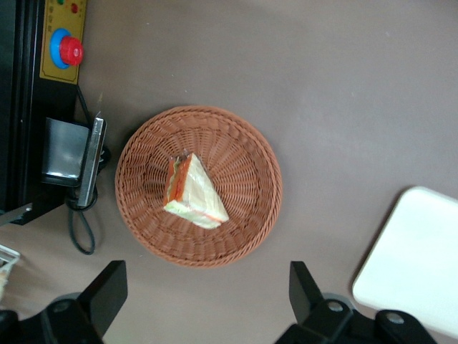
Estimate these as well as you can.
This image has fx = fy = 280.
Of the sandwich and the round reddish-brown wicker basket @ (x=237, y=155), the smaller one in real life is the sandwich.
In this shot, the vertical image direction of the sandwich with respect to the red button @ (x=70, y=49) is down.
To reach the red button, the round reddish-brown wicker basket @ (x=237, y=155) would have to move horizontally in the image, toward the left.
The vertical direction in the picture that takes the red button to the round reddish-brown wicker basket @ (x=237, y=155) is down.
